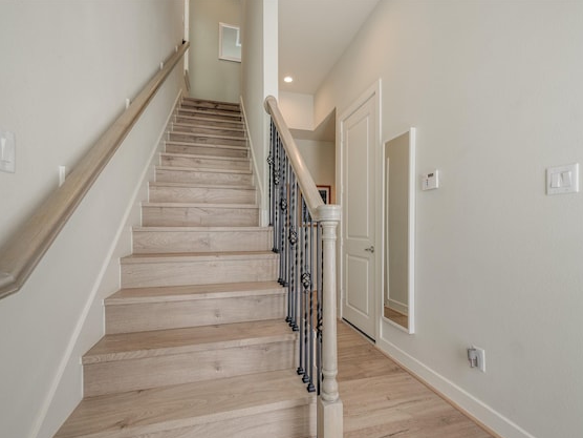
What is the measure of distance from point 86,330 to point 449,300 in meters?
1.97

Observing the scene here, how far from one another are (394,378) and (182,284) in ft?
5.31

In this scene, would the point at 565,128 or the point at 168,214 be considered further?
the point at 168,214

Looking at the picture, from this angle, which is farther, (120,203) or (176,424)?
(120,203)

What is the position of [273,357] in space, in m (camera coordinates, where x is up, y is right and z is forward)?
(-0.67, -0.09, 1.39)

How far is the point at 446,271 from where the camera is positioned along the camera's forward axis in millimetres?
1855

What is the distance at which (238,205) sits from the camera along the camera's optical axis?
2.30 metres

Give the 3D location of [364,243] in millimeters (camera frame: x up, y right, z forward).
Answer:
(-243, 742, 2897)

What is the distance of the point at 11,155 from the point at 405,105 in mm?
2321

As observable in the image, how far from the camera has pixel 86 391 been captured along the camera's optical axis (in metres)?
1.20

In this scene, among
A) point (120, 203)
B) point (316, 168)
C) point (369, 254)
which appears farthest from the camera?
point (316, 168)

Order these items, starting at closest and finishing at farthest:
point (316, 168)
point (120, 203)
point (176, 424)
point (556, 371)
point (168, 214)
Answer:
point (176, 424) → point (556, 371) → point (120, 203) → point (168, 214) → point (316, 168)

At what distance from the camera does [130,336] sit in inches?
55.2

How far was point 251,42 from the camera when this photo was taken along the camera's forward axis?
3126 millimetres

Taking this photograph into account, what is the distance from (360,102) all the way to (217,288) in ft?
7.77

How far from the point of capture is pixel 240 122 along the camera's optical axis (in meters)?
3.98

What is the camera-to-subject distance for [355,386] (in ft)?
6.36

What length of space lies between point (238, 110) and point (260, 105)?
2.25 metres

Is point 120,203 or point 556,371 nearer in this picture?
point 556,371

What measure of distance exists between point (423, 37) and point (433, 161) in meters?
0.92

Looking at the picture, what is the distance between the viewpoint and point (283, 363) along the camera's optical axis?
140cm

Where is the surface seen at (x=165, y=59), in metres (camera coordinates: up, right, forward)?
(1.55, -1.23, 2.87)

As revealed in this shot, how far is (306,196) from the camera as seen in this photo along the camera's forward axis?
122 cm
